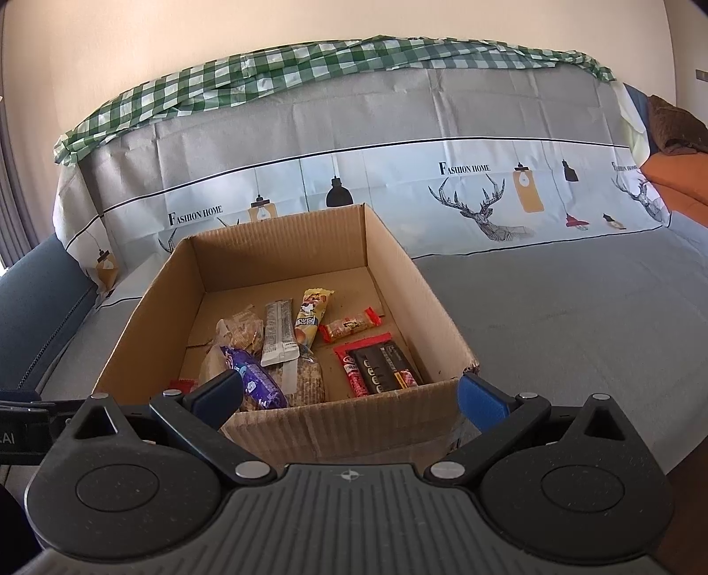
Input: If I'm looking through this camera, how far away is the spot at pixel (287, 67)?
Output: Close to 590 mm.
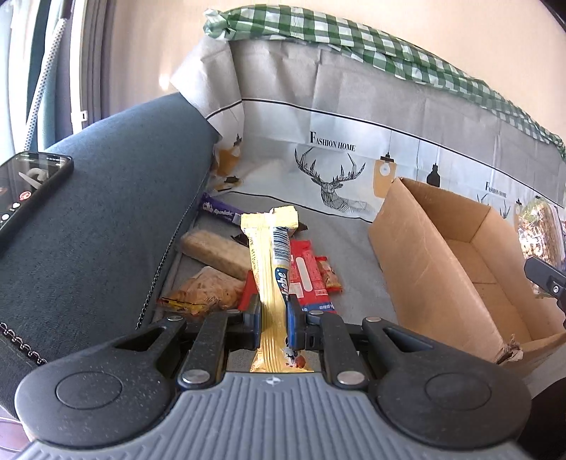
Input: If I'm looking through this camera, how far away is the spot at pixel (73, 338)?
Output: Close to 116 mm.
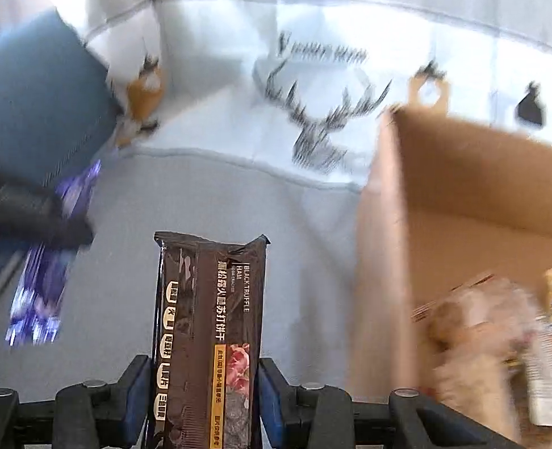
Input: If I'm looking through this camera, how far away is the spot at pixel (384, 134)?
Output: Close to 335 mm.
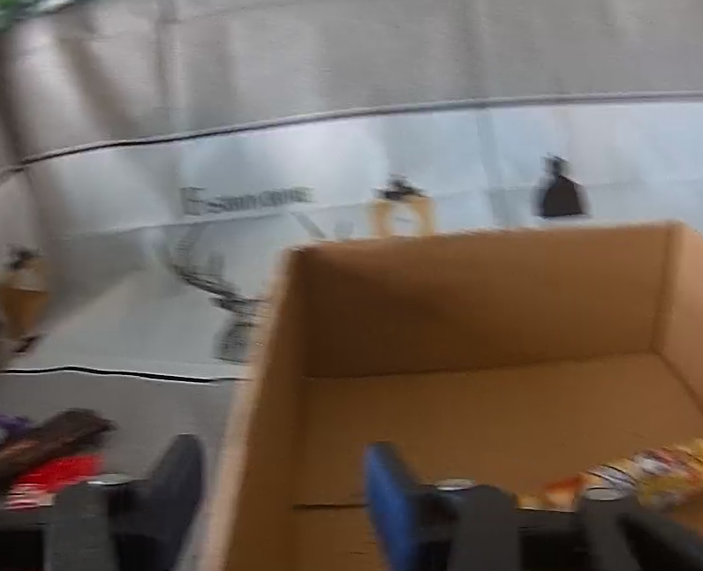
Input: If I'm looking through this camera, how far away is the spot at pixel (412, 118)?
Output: Close to 654 mm.
